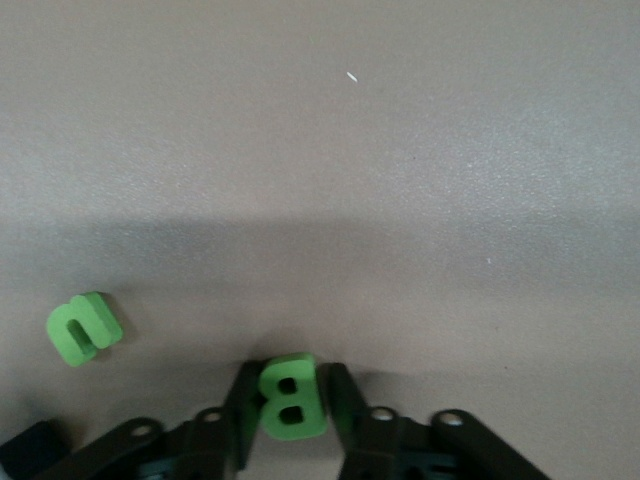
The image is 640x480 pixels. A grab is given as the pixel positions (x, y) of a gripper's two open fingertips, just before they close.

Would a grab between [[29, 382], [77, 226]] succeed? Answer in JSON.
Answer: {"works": false, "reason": "slips"}

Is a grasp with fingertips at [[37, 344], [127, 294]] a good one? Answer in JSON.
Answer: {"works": true}

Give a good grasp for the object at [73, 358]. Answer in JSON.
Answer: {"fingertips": [[43, 355], [130, 297]]}

